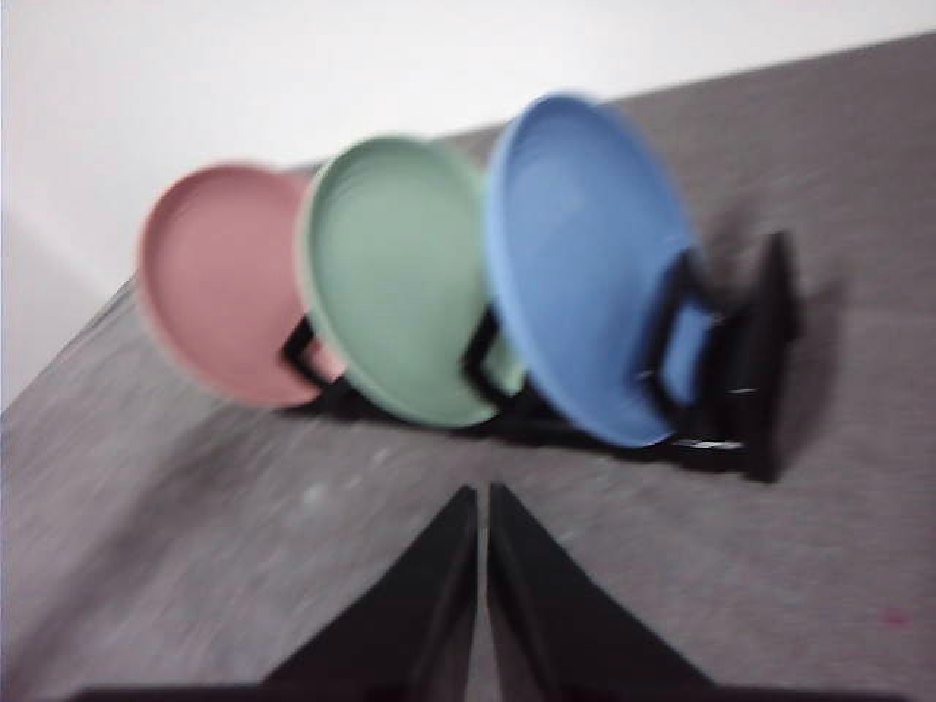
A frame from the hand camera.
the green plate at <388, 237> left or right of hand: left
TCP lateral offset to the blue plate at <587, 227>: right 63 mm
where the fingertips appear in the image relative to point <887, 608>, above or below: above
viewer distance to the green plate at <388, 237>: 438 mm
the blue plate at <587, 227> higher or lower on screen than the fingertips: higher
